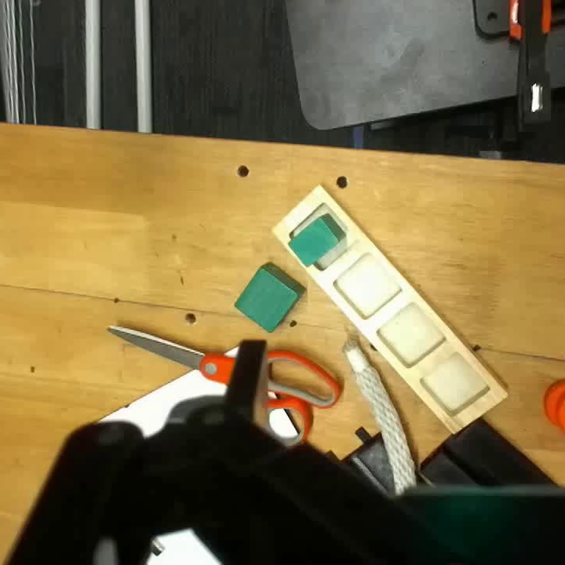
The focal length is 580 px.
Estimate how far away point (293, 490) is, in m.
0.087
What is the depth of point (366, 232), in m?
0.450
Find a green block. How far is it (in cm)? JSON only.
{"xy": [271, 293], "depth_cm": 45.2}
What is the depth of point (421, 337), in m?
0.455
